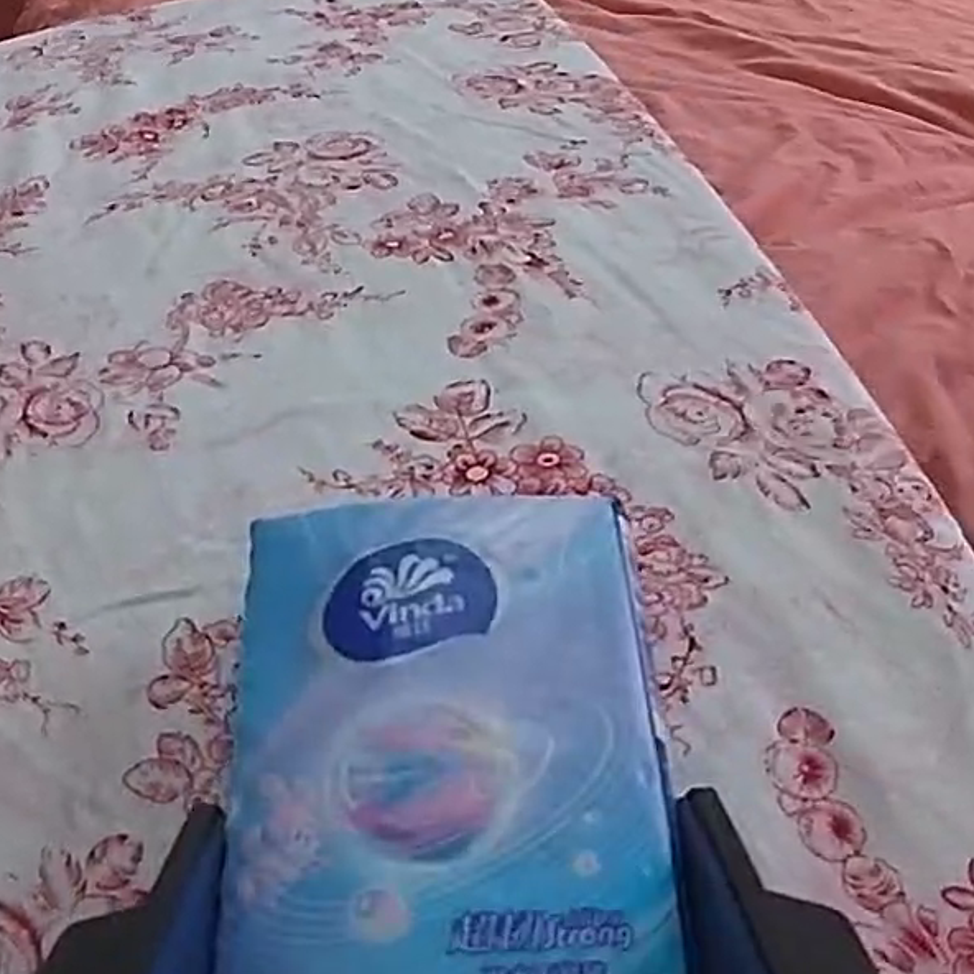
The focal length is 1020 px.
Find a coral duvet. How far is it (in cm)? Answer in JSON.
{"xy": [877, 76], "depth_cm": 86.4}
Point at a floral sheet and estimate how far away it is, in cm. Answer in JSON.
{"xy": [137, 306], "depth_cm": 20.1}
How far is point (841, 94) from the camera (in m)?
0.842
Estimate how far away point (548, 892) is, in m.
0.101
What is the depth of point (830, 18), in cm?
96.8
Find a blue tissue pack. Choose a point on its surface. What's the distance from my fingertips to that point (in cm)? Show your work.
Where the fingertips would meet: at (466, 870), depth ≈ 12.9 cm
Blue tissue pack: at (449, 668), depth ≈ 11.7 cm
Forward = object depth − fingertip depth = 11.7 − 12.9 = -1.2 cm
Right of the fingertips ≈ -0.2 cm
Down from the fingertips ≈ -2.7 cm
Straight-line distance = √(forward² + right² + down²) = √((-1.2)² + (-0.2)² + (-2.7)²) = 3.0 cm
